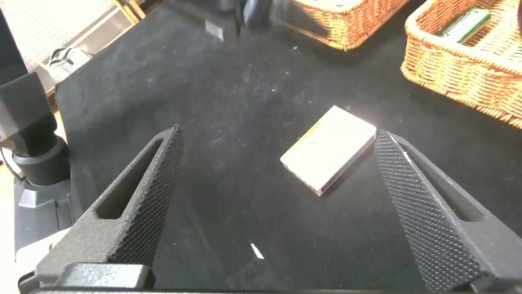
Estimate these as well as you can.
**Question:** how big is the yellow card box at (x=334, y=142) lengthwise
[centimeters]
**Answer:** Approx. 9.8 cm.

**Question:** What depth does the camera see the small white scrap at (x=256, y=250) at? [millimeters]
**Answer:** Approx. 287 mm.

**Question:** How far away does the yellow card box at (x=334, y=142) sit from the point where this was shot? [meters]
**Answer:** Approx. 0.300 m.

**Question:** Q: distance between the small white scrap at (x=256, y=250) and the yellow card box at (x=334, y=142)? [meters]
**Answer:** Approx. 0.147 m.

